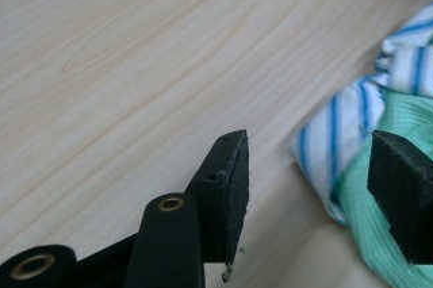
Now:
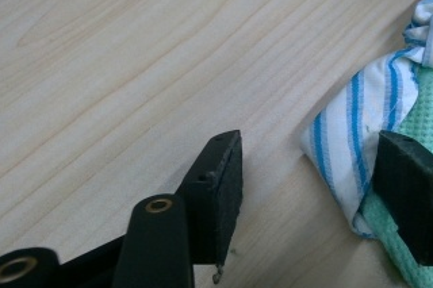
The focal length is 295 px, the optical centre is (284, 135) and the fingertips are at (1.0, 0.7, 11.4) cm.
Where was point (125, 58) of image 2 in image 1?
[147, 82]
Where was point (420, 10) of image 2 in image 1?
[386, 44]
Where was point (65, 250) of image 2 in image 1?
[83, 248]
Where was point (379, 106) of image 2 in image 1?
[353, 119]
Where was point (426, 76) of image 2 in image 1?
[390, 96]
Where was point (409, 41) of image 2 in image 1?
[377, 69]
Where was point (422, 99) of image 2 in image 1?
[387, 115]
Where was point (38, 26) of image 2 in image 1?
[78, 55]
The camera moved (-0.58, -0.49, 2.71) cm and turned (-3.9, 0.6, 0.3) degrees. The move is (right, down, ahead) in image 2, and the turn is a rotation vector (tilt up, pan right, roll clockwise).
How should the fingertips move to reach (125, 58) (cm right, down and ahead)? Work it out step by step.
Match in image 1: (147, 82)
Lens distortion: small
With the camera's turn undone = (147, 82) rotated by (3.9, -0.6, -0.3) degrees = (141, 61)
Shift in x = 141 - 125 = 16 px
Pixels from centre = 141 - 284 = -143 px
Depth = (focal length · move right - pixels from centre · move ahead) / shift = (295 · (-0.58) - (-143) · 2.71) / 16 = (-171.1 - (-387.53)) / 16 = 216.43 / 16 = 13.5 cm
Right of the camera = (x - centre x) · depth / focal length = (125 - 284) · 13.5 / 295 = -7.3 cm
Down from the camera = (y - centre y) · depth / focal length = (58 - 135) · 13.5 / 295 = -3.5 cm
Offset = (right, down, depth) - fingertips = (-7.3, -3.5, 13.5) - (1.0, 0.7, 11.4) = (-8.3, -4.2, 2.1) cm
Would the fingertips close on that exact spot? no
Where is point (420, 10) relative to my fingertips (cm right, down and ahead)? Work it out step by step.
Match in image 1: (386, 44)
Lens distortion: small
With the camera's turn undone = (386, 44) rotated by (3.9, -0.6, -0.3) degrees = (384, 21)
Shift in x = 384 - 420 = -36 px
Pixels from centre = 384 - 284 = 100 px
Depth = (focal length · move right - pixels from centre · move ahead) / shift = (295 · (-0.58) - 100 · 2.71) / (-36) = (-171.1 - 271) / (-36) = -442.1 / (-36) = 12.3 cm
Right of the camera = (x - centre x) · depth / focal length = (420 - 284) · 12.3 / 295 = 5.7 cm
Down from the camera = (y - centre y) · depth / focal length = (10 - 135) · 12.3 / 295 = -5.2 cm
Offset = (right, down, depth) - fingertips = (5.7, -5.2, 12.3) - (1.0, 0.7, 11.4) = (4.7, -5.9, 0.9) cm
Would the fingertips close on that exact spot? no
